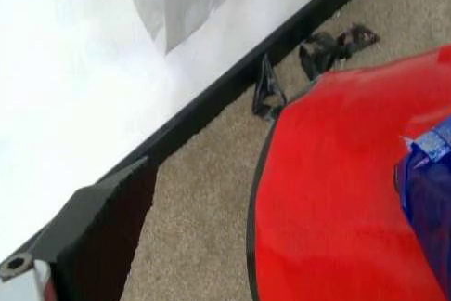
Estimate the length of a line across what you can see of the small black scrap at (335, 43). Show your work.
Physical size ≈ 11.8 cm
Opposite edges: (302, 63), (365, 26)
Size in the image = √((365 − 302)² + (63 − 26)²) = 73 px
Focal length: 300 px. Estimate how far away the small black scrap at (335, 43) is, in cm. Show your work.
Distance = focal length × physical size / size in the image = 300 × 11.8 / 73 = 48.5 cm
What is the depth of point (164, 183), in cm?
45.4
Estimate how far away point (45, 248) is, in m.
0.08
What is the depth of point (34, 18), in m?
0.25
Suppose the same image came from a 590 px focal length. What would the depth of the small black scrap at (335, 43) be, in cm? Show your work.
Distance = focal length × physical size / size in the image = 590 × 11.8 / 73 = 95.4 cm
